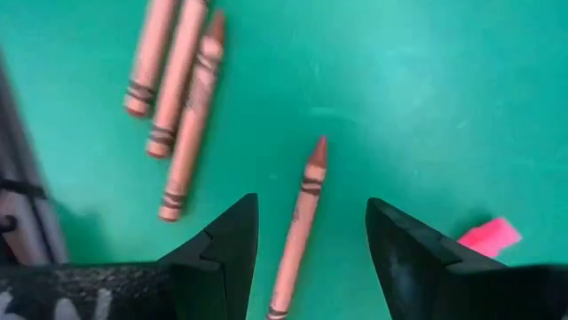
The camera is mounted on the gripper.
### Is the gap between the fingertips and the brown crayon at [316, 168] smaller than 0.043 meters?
yes

